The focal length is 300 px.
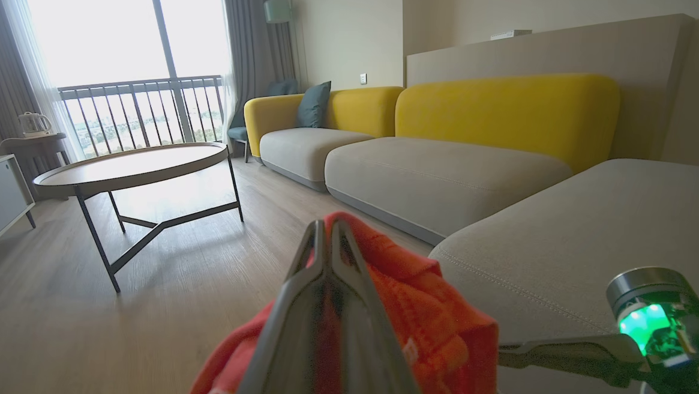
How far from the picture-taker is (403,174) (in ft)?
4.09

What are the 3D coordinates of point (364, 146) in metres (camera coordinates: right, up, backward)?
(0.080, 0.282, -1.648)

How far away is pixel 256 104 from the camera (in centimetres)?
265.3

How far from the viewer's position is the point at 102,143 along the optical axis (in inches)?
112.49

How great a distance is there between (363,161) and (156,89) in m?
2.84

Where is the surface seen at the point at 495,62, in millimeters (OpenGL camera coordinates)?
(827, 765, -1681)

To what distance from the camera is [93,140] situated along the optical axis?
2809 mm

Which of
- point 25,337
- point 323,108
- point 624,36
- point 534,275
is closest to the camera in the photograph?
point 534,275

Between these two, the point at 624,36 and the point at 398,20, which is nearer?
the point at 624,36

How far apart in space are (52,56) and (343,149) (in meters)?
3.01

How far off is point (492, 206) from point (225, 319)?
3.072ft

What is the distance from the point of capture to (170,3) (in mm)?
2916

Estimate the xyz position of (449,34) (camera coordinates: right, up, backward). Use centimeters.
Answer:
(76.5, 124.8, -225.1)

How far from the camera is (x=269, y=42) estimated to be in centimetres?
330.7

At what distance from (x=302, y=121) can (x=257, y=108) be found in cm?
42.1

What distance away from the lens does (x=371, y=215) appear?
59.66 inches

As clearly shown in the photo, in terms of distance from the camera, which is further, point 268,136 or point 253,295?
point 268,136

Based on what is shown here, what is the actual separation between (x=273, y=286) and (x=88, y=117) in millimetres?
3053

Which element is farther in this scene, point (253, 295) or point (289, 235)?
point (289, 235)

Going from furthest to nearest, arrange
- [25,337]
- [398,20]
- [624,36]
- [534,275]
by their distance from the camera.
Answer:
[398,20]
[624,36]
[25,337]
[534,275]

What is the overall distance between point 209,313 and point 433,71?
194.5 centimetres

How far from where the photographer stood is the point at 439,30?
2.31 metres

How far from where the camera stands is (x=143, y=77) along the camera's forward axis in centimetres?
294.5
